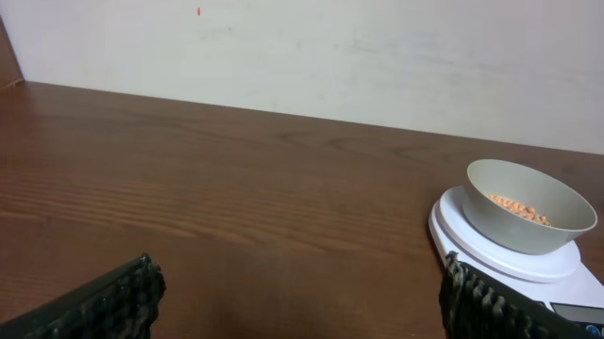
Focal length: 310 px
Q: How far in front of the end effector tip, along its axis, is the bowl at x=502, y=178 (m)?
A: 0.250 metres forward.
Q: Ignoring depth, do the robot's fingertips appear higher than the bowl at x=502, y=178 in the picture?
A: Nope.
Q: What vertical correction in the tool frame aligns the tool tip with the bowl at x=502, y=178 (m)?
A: The up/down offset of the bowl at x=502, y=178 from the tool axis, in the end effector's frame, is 0.096 metres down.
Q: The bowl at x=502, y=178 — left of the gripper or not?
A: nope
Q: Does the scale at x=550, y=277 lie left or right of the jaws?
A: From what I can see, right.
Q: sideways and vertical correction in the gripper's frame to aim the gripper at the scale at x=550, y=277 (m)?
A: It's 0.232 metres right and 0.145 metres down in the gripper's frame.
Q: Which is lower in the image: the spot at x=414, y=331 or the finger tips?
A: The spot at x=414, y=331 is lower in the image.
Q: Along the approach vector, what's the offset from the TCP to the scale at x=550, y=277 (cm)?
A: Something like 14.2 centimetres.
